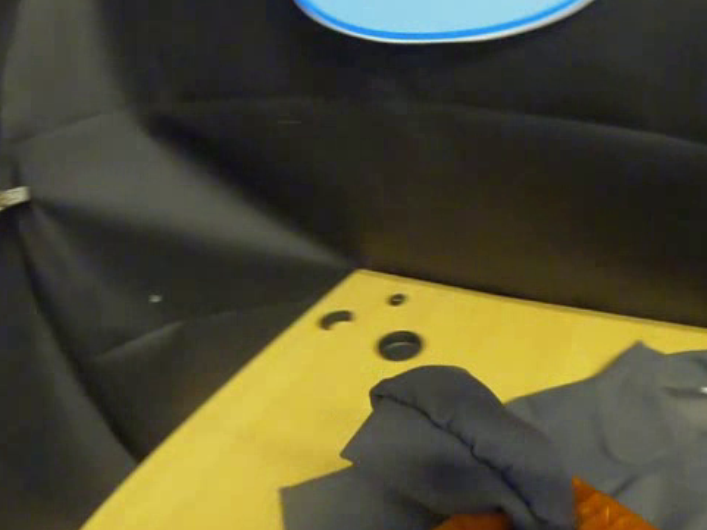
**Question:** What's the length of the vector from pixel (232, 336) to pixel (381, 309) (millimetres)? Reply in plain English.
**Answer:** It's about 265 mm.

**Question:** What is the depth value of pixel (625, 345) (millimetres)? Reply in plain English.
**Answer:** 415 mm, roughly.

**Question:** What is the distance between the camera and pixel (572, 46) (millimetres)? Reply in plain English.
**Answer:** Roughly 283 mm from the viewpoint.

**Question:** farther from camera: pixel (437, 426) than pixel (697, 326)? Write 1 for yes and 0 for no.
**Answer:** 0

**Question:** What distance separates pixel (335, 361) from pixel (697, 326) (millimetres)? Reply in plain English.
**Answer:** Roughly 397 mm in a straight line.

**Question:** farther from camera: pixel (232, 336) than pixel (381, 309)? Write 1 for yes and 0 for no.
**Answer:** 1

